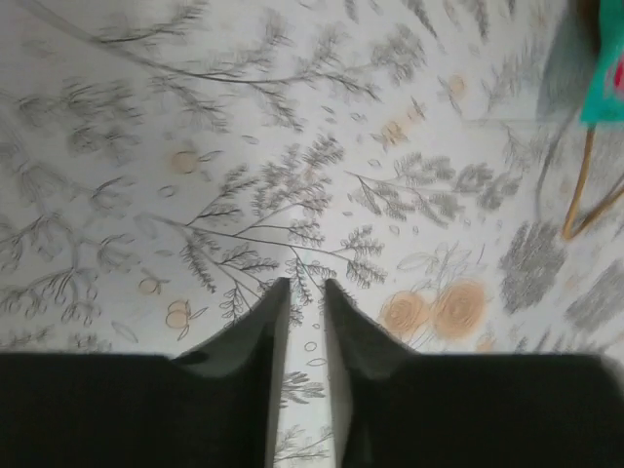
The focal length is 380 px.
Suppose the image is rotated 180 degrees. Which of the tan twine handle near column 568, row 234 or the teal pouch near column 603, row 106 would end up nearer the top edge?
[A] the teal pouch
[B] the tan twine handle
-> [B]
To centre the teal pouch near column 603, row 106 in the photo, should the teal pouch near column 603, row 106 be slid right or left, as seen from the camera?
[A] left
[B] right
-> [A]
If a tool sits on the left side of the teal pouch near column 603, row 106 in the camera's view and pushes it sideways, will the teal pouch near column 603, row 106 move away from the gripper?
[A] yes
[B] no
-> [A]
